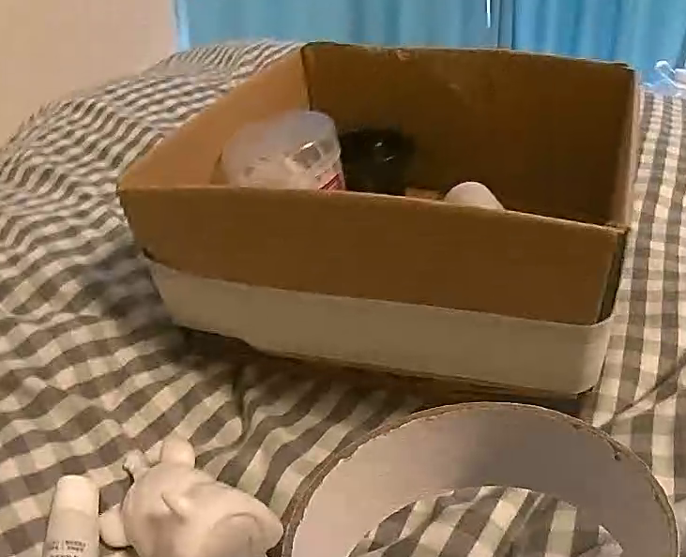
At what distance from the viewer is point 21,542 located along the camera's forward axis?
18.9cm

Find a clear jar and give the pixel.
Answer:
[282, 150]

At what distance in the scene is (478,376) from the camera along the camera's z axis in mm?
241

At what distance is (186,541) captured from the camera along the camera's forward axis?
0.177m

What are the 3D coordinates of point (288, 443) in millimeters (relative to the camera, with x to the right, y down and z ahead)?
(-25, 71, 249)

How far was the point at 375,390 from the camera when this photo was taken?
272 millimetres

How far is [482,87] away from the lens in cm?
34.9

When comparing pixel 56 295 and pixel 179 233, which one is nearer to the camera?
pixel 179 233

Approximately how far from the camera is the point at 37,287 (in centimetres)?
29.6

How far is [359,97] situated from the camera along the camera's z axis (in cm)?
38.5

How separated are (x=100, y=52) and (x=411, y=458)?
93.3 centimetres

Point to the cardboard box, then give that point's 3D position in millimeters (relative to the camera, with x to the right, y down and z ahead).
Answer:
(388,258), at (17, -7, 217)

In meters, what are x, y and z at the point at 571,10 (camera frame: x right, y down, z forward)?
(0.848, -1.161, 2.095)

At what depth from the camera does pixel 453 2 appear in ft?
6.600

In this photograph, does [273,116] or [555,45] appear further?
[555,45]

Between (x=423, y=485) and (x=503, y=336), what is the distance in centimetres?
9.2

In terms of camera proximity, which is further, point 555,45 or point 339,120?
point 555,45

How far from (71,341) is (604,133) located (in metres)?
0.323

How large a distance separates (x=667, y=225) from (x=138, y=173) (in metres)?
0.315
